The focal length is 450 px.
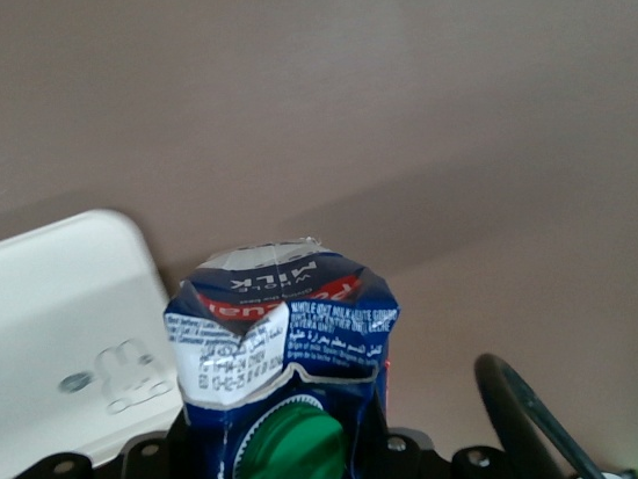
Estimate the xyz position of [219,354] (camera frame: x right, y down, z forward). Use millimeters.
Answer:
(-24, 27, 106)

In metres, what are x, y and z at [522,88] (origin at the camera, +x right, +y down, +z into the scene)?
(0.204, -0.151, 0.450)

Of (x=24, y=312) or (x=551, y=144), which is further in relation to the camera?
(x=551, y=144)

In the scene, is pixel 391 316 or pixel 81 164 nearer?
pixel 391 316

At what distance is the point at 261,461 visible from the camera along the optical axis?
0.363ft

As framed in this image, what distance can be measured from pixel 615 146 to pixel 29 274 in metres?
0.59

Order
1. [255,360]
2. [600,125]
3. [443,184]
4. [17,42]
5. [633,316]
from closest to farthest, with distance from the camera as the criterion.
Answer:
[255,360] < [17,42] < [443,184] < [600,125] < [633,316]

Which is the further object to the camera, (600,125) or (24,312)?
(600,125)

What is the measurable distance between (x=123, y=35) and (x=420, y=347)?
402 millimetres

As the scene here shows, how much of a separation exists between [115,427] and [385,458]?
37.7 centimetres

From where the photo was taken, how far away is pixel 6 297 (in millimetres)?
364

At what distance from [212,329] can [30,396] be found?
0.37 metres

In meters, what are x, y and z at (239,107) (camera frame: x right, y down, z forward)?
(-0.069, -0.114, 0.387)

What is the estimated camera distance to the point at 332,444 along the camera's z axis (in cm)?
11.6

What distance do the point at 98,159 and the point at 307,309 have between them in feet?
1.06

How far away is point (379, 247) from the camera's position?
44.3 cm

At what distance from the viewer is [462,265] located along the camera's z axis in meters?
0.47

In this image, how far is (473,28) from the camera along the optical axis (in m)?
0.42

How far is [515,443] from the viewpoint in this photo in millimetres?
97

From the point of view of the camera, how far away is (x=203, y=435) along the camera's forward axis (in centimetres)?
11.5

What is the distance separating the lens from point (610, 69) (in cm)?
47.0

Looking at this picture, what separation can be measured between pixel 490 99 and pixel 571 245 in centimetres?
19.2

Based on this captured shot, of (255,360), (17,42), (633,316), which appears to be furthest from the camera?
(633,316)
